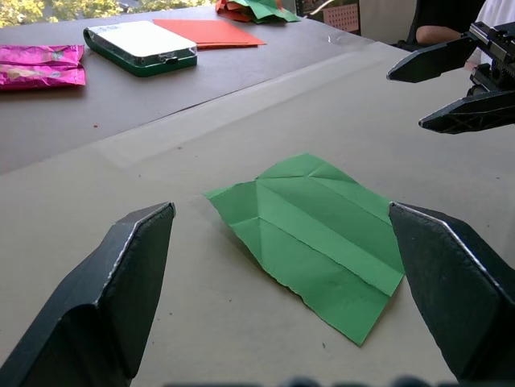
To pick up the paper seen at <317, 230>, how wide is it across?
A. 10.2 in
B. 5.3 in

B

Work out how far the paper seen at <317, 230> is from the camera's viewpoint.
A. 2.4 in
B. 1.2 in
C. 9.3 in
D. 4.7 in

C

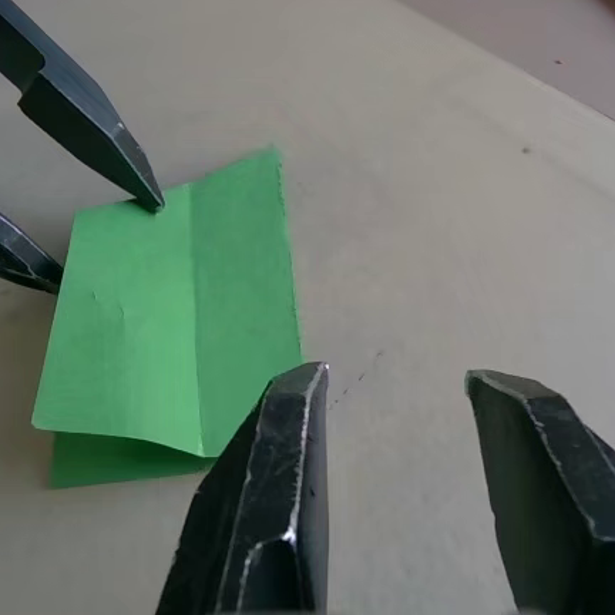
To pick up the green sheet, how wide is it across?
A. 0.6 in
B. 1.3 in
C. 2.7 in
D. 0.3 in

C

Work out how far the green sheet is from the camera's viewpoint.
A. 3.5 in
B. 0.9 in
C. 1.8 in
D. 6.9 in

D

